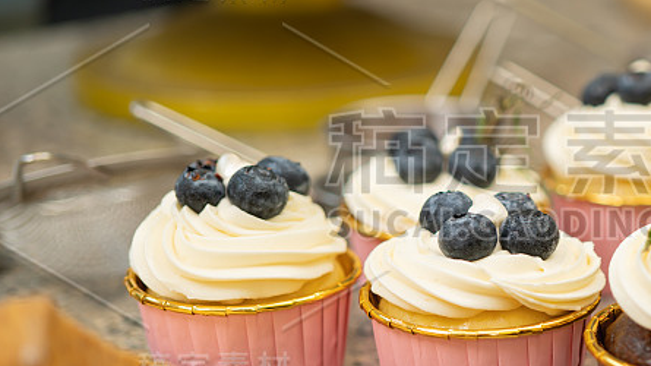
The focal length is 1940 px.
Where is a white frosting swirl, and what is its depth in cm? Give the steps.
Location: (483, 278)
Edges: (366, 275), (603, 281)
Size in pixels = sqrt((603 - 366)**2 + (281 - 275)**2) = 237 px
Real size ~ 6.7 cm
Distance = focal length * real size / size in pixels = 1940 * 6.7 / 237 = 54.8 cm
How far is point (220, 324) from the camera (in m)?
0.57
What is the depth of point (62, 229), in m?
0.65
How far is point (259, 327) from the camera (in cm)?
57.5
